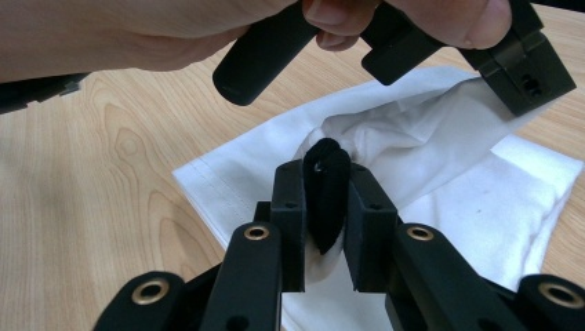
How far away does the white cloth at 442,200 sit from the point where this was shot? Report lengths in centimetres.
Roughly 17.6 cm.
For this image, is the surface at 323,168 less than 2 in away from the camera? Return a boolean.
False
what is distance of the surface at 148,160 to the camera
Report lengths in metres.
Roughly 0.239 m.
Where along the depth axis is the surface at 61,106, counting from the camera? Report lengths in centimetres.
Roughly 31.9 cm.
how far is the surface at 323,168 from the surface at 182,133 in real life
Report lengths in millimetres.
Roughly 200 mm.
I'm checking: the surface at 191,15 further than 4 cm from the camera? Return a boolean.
True
